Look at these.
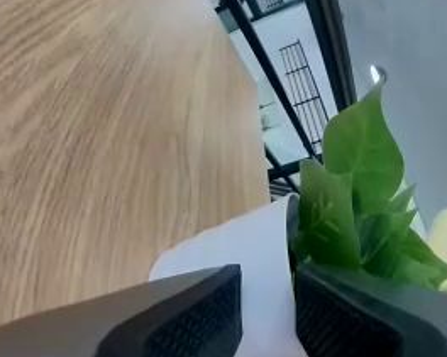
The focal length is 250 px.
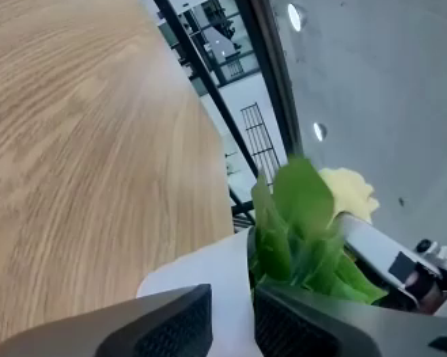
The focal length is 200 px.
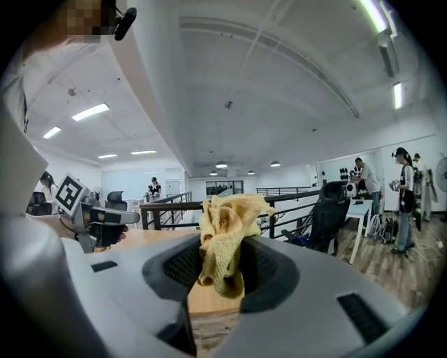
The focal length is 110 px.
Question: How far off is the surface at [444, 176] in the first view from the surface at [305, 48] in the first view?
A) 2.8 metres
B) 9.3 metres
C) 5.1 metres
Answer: C) 5.1 metres

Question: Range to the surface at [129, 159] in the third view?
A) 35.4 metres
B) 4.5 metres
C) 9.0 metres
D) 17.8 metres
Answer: B) 4.5 metres

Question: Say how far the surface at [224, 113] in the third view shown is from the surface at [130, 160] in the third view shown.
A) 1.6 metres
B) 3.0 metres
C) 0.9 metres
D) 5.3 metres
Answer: D) 5.3 metres

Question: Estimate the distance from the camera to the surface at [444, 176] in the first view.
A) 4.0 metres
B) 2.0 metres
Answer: A) 4.0 metres

